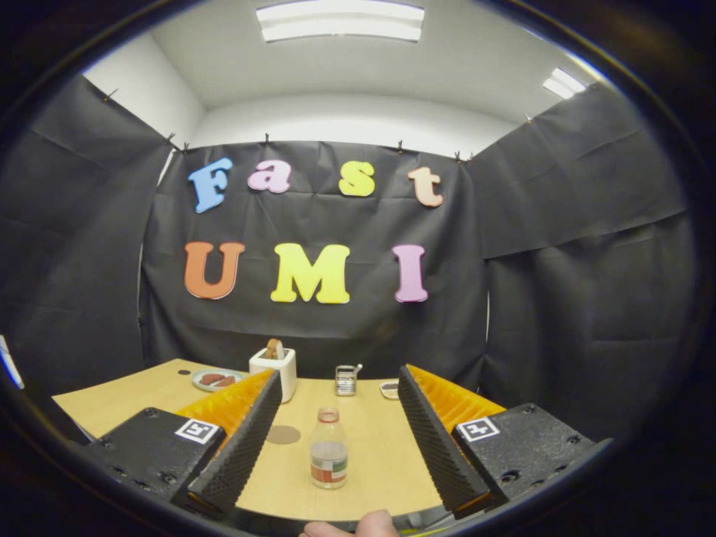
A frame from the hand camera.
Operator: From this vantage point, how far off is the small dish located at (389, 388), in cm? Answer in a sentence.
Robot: From where the picture was taken, the small dish located at (389, 388) is about 73.3 cm away.
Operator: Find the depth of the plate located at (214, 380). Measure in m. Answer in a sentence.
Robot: The plate located at (214, 380) sits 0.665 m from the camera.
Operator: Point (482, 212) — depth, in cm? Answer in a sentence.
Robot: The z-distance from the camera to point (482, 212) is 119.7 cm.
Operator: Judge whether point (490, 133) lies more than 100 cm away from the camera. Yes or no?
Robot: Yes
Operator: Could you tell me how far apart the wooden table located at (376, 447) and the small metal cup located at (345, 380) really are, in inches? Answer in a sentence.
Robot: The straight-line distance between the wooden table located at (376, 447) and the small metal cup located at (345, 380) is 13.7 in.
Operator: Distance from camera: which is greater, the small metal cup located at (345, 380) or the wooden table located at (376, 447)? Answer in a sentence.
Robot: Between the wooden table located at (376, 447) and the small metal cup located at (345, 380), the one that lies farther from the camera is the small metal cup.
